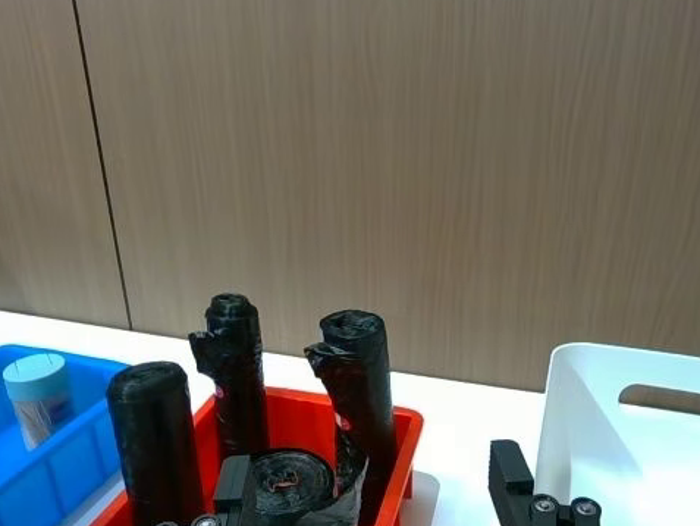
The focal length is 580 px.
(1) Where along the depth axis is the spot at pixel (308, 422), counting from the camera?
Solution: 0.481 m
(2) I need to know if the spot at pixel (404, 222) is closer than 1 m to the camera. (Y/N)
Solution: Y
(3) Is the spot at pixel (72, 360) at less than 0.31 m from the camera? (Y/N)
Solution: N
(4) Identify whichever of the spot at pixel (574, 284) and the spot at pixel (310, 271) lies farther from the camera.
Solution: The spot at pixel (310, 271)
